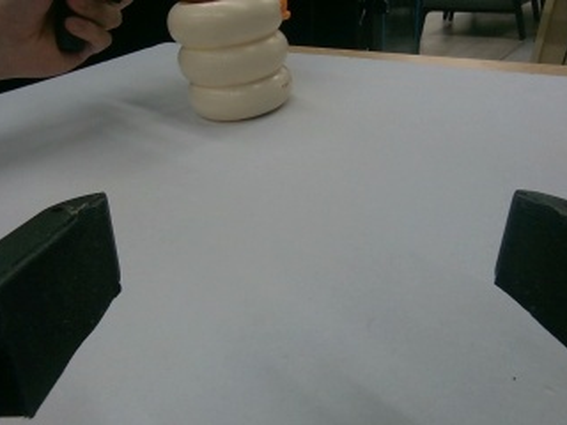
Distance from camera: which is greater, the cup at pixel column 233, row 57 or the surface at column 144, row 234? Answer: The cup at pixel column 233, row 57
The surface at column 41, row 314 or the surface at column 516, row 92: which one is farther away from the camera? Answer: The surface at column 516, row 92
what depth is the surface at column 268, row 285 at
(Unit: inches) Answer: 7.3 inches
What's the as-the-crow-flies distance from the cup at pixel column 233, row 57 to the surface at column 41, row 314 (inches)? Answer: 11.7 inches
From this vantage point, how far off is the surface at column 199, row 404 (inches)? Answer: 5.5 inches
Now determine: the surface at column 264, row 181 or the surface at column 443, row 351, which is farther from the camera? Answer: The surface at column 264, row 181
